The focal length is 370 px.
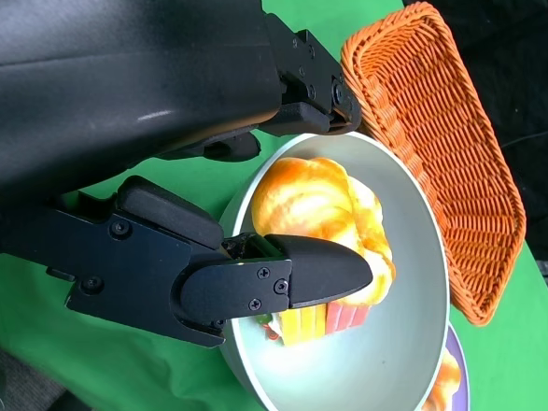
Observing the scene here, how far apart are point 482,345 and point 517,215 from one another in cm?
18.7

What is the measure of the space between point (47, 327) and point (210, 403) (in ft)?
0.393

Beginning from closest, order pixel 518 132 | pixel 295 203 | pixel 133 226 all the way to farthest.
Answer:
pixel 133 226
pixel 295 203
pixel 518 132

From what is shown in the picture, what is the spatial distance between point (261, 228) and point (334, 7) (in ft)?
1.065

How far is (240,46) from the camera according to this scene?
0.221 feet

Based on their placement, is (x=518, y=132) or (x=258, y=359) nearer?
(x=258, y=359)

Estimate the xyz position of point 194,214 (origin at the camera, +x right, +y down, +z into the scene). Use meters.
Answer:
(-0.017, 0.002, 0.080)

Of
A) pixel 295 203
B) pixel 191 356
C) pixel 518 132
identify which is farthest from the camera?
pixel 518 132

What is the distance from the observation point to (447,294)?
283 millimetres

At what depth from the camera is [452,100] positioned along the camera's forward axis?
0.400 meters

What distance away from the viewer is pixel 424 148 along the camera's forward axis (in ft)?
1.424

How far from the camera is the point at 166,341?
0.807ft

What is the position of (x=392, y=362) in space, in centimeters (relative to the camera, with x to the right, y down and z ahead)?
(9.2, 12.2, 27.6)

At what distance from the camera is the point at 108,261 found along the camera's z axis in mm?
71

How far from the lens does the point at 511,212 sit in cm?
41.7

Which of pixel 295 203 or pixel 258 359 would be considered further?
pixel 258 359

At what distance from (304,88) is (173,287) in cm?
6.3

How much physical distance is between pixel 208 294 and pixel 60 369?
0.624 feet

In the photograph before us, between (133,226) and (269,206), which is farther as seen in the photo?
(269,206)

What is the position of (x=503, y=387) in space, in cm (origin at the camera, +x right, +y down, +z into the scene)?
(32.3, 25.6, 49.0)

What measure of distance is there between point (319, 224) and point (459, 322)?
35.6 cm

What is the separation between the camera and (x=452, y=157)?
0.424 meters

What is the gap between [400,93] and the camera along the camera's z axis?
42.0 centimetres
